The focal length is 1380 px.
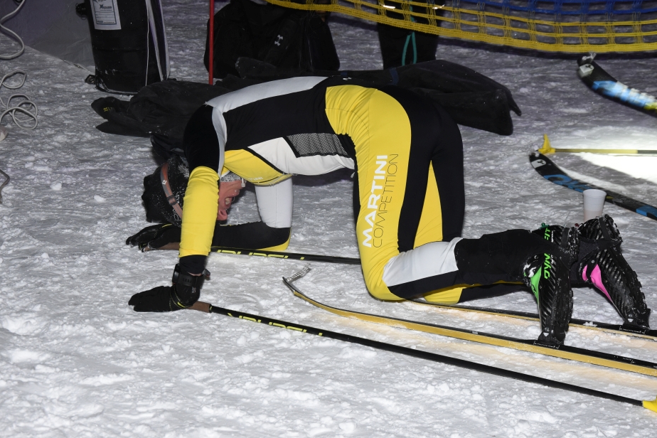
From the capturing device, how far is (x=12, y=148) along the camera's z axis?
9.50 meters

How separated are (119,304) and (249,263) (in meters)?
1.06

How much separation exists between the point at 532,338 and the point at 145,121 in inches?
186

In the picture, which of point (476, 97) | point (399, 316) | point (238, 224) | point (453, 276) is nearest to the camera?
point (453, 276)

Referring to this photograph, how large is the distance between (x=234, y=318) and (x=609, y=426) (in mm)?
1968

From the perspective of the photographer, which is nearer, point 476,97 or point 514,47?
point 476,97

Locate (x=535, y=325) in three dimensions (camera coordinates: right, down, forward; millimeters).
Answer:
(864, 445, 5771)

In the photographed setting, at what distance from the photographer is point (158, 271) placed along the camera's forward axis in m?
6.82

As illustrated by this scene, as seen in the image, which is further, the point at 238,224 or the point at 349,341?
the point at 238,224

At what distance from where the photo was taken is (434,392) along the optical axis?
4.96 meters

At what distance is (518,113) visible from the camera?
10495mm

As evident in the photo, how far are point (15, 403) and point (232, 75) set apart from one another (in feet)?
19.1

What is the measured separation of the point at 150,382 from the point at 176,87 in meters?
5.02

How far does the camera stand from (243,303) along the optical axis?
6.30 m

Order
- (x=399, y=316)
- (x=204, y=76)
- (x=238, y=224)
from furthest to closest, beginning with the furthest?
(x=204, y=76)
(x=238, y=224)
(x=399, y=316)

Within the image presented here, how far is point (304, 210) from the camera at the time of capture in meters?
8.19

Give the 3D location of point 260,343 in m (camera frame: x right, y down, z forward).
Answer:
(-0.28, 0.51, 5.62)

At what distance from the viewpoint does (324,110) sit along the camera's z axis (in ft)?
18.6

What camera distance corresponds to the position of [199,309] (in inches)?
236

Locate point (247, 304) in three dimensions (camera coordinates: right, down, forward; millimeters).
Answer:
(-371, 391, 6288)

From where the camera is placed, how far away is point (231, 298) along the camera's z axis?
637cm

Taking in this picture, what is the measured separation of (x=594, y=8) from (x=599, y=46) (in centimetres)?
578
